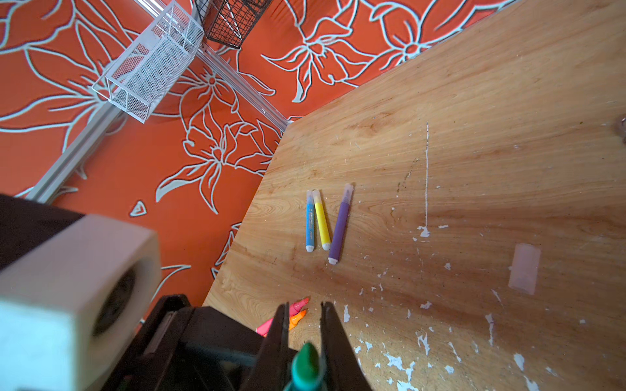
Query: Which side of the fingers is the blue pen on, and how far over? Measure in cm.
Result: right by 1.3 cm
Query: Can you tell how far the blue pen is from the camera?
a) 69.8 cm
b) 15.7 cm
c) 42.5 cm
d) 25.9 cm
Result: c
